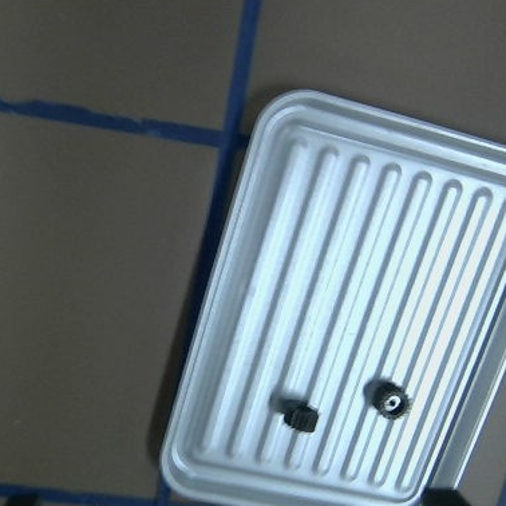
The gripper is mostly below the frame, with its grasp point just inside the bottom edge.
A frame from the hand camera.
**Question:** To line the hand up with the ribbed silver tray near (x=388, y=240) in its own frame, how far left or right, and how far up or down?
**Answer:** right by 11.3 cm / up by 5.8 cm

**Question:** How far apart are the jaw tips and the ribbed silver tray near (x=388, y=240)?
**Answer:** 26.0 cm

